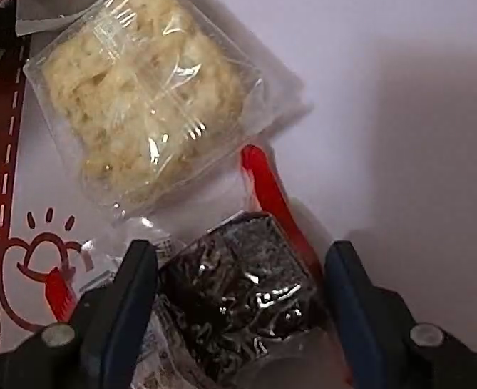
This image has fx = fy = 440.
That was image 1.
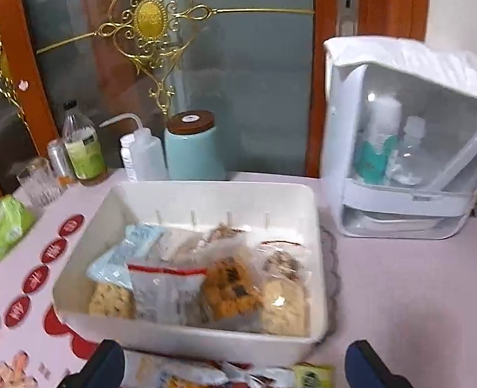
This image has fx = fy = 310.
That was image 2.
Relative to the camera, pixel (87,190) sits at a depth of 0.632 meters.
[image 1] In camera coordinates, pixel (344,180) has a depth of 0.139 meters.
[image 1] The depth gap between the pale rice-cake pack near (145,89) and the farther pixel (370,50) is 0.024 meters.
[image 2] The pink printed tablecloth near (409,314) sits 0.352 meters from the camera.
